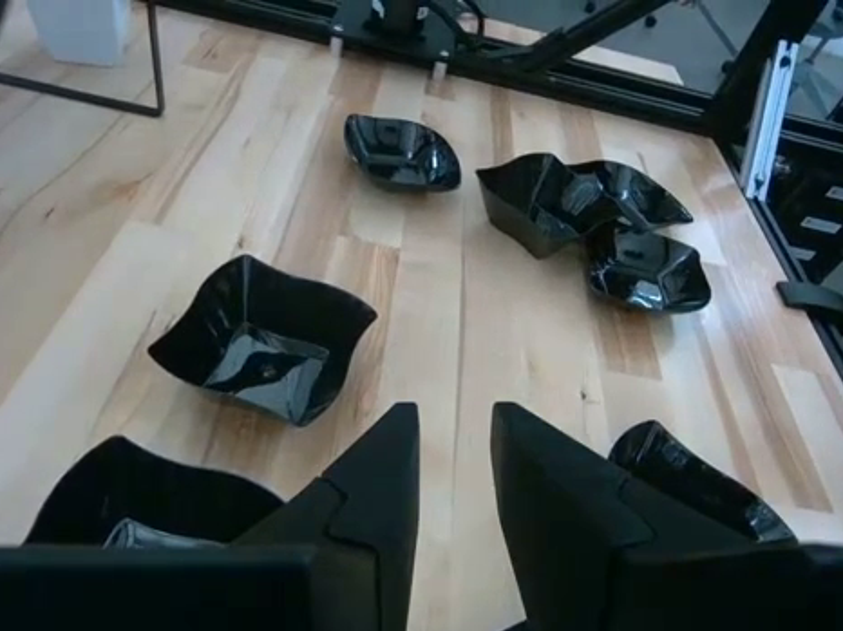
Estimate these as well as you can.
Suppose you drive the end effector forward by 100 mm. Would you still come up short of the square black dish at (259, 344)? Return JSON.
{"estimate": true}

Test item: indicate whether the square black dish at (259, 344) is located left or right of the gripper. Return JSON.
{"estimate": "left"}

